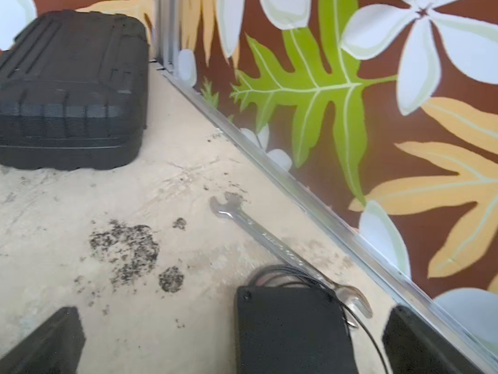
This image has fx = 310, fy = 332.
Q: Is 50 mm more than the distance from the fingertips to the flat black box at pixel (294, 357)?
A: no
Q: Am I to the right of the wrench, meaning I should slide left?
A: no
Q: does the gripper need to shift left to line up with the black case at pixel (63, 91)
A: yes
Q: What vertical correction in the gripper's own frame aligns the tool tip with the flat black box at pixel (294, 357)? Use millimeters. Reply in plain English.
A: It's 94 mm down.
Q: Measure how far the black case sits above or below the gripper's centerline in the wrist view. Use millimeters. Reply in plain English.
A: Approximately 7 mm up.
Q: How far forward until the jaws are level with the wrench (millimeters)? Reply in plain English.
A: The wrench: 141 mm.
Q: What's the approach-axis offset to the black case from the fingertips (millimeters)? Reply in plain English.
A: Something like 198 mm.
